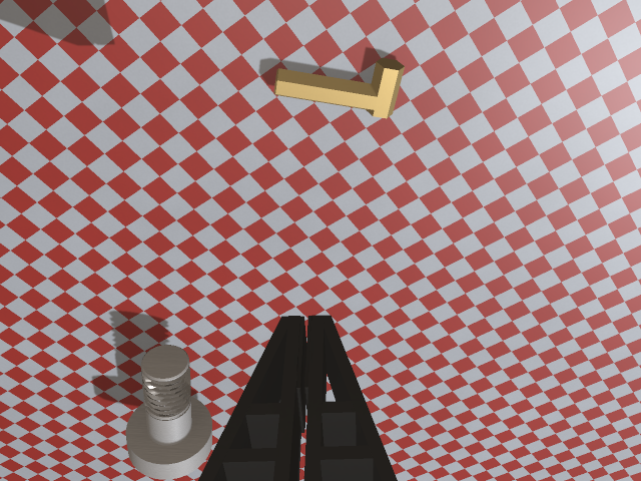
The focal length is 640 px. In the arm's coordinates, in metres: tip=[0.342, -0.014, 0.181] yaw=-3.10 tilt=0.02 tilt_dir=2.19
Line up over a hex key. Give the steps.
Hex key: at (345, 89)
Spot straight below the gripper: (314, 138)
Offset right in the image ≈ 0.011 m
Offset up in the image ≈ 0.022 m
Image right, in the arm's axes = (cos(yaw), sin(yaw)) = (cos(-3.10), sin(-3.10)) = (-0.999, -0.042)
Image up, in the arm's axes = (-sin(yaw), cos(yaw)) = (0.042, -0.999)
Move = offset right × image right + offset up × image up = 0.011 × (-0.999, -0.042) + 0.022 × (0.042, -0.999) = (-0.010, -0.022) m
New position = tip + move = (0.342, -0.014) + (-0.010, -0.022) = (0.332, -0.036) m
Distance to move = √((-0.010)² + (-0.022)²) = 0.024 m
Already lined up (within 0.02 m)? 0.024 ≥ 0.02, so no
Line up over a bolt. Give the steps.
Bolt: at (168, 418)
Spot straight below the gripper: (314, 138)
Offset right in the image ≈ -0.068 m
Offset up in the image ≈ -0.116 m
Image right, in the arm's axes = (cos(yaw), sin(yaw)) = (cos(-3.10), sin(-3.10)) = (-0.999, -0.042)
Image up, in the arm's axes = (-sin(yaw), cos(yaw)) = (0.042, -0.999)
Move = offset right × image right + offset up × image up = -0.068 × (-0.999, -0.042) + (-0.116) × (0.042, -0.999) = (0.063, 0.119) m
New position = tip + move = (0.342, -0.014) + (0.063, 0.119) = (0.405, 0.105) m
Distance to move = √(0.063² + 0.119²) = 0.135 m
Already lined up (within 0.02 m)? 0.135 ≥ 0.02, so no
